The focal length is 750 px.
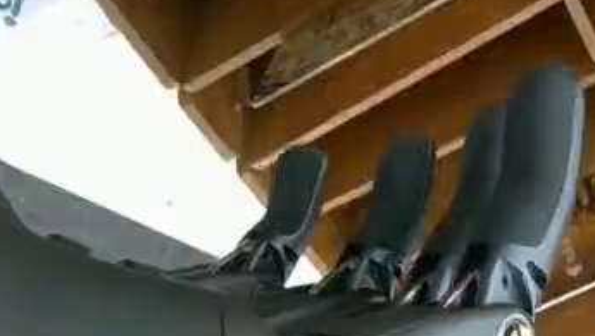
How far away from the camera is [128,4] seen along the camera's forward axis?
0.202 metres

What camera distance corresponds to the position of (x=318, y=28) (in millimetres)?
189

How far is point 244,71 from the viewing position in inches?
8.84

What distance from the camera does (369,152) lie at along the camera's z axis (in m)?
0.225

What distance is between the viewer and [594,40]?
7.30 inches

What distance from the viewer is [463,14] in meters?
0.191

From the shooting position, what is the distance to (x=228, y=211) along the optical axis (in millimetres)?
364

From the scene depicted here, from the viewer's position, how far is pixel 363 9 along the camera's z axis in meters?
0.179
